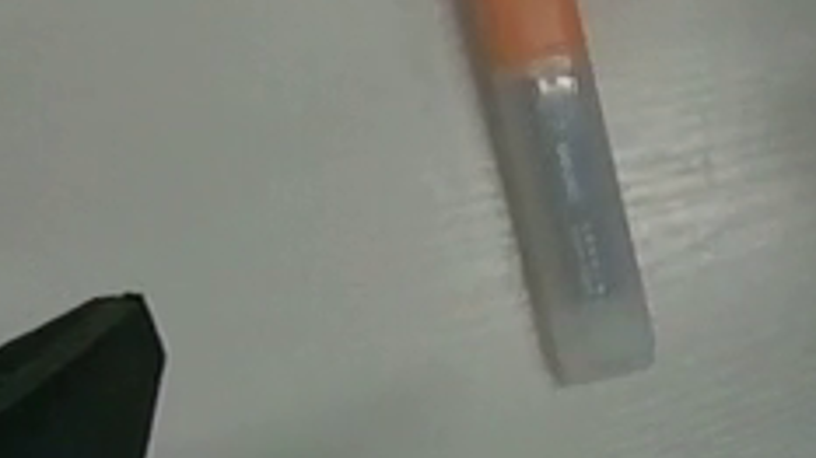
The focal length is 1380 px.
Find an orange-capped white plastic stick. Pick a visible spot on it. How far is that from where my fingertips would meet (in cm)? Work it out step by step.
Where the fingertips would meet: pixel (496, 329), depth: about 14.9 cm
Orange-capped white plastic stick: pixel (565, 201), depth: about 32.2 cm
Forward = object depth - fingertip depth = 32.2 - 14.9 = 17.3 cm
Right of the fingertips: about 0.8 cm
Down from the fingertips: about -0.9 cm
Distance = sqrt(forward^2 + right^2 + down^2) = sqrt(17.3^2 + 0.8^2 + (-0.9)^2) = 17.3 cm
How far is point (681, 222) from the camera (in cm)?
33.7
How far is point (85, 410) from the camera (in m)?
0.128
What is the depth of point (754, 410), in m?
0.335
